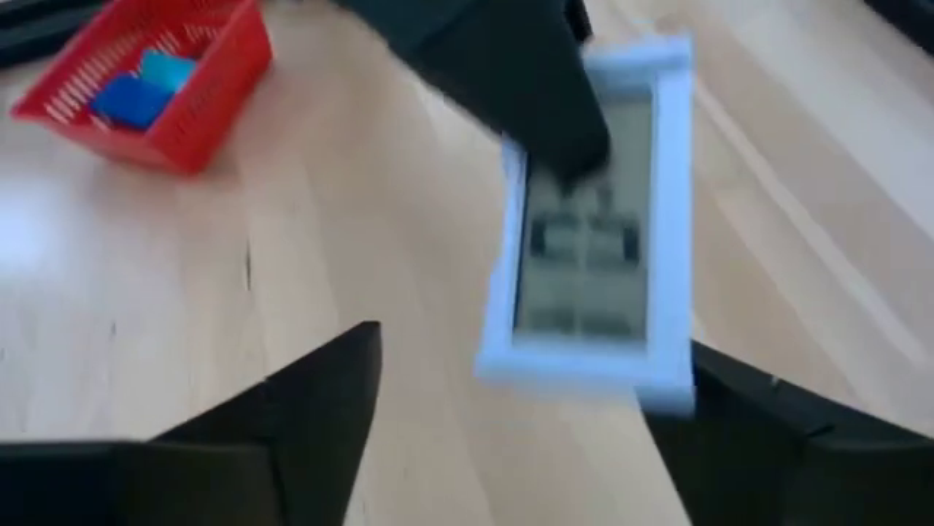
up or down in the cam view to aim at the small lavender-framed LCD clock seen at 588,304 up
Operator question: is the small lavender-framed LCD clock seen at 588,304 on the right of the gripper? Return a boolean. true
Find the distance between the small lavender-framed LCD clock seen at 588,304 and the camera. approximately 8.8cm
